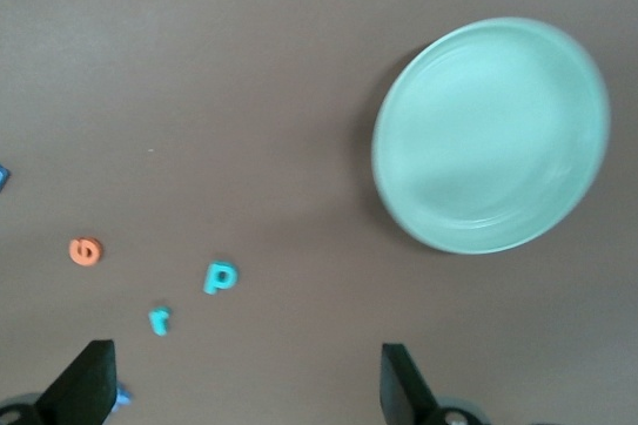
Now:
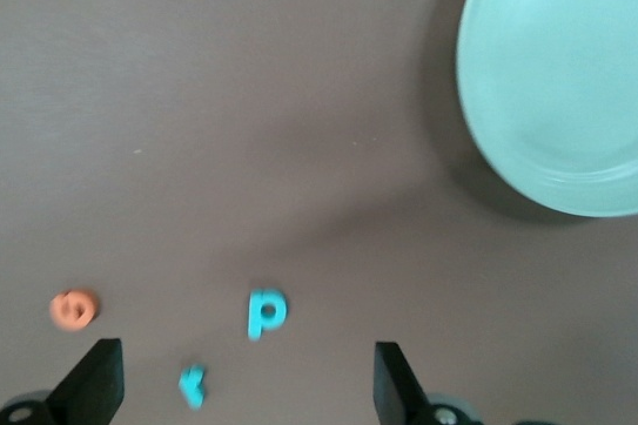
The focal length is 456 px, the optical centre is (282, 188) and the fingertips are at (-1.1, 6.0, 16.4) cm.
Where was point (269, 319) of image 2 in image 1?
[222, 282]
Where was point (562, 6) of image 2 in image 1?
[454, 107]
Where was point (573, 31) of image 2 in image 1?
[459, 124]
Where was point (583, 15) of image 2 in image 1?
[467, 115]
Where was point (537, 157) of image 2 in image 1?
[424, 205]
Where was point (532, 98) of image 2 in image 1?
[426, 164]
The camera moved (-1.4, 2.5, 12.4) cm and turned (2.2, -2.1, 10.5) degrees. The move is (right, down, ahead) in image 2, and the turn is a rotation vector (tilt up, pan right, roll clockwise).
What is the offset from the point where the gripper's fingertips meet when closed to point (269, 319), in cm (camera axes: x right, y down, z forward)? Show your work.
Same point in image 1: (222, 282)
Lens distortion: small, but the parallax is too slight for a reliable depth
Estimated depth ≈ 30.5 cm
Right of the camera = (x - centre x) * depth / focal length = (269 - 282) * 30.5 / 456 = -0.9 cm
Down from the camera = (y - centre y) * depth / focal length = (319 - 188) * 30.5 / 456 = 8.8 cm
From the fingertips = (right, down, depth) - fingertips = (-0.9, 8.8, 30.5) - (-1.1, 6.0, 16.4) = (0.2, 2.8, 14.1) cm
Would the fingertips close on that exact spot? no
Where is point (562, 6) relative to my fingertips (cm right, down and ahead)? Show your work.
Same point in image 1: (454, 107)
Lens distortion: small
Without the rotation = (454, 107) rotated by (-2.2, 2.1, -10.5) degrees = (456, 92)
Disparity in x = 456 - 562 = -106 px
Pixels from centre = 456 - 282 = 174 px
Depth = (focal length * move right - pixels from centre * move ahead) / disparity = (456 * (-1.4) - 174 * 12.4) / (-106) = (-638.4 - 2157.6) / (-106) = -2796 / (-106) = 26.4 cm
Right of the camera ≈ 16.4 cm
Down from the camera ≈ -10.7 cm
From the fingertips = (right, down, depth) - fingertips = (16.4, -10.7, 26.4) - (-1.1, 6.0, 16.4) = (17.5, -16.7, 10.0) cm
Would the fingertips close on that exact spot? no
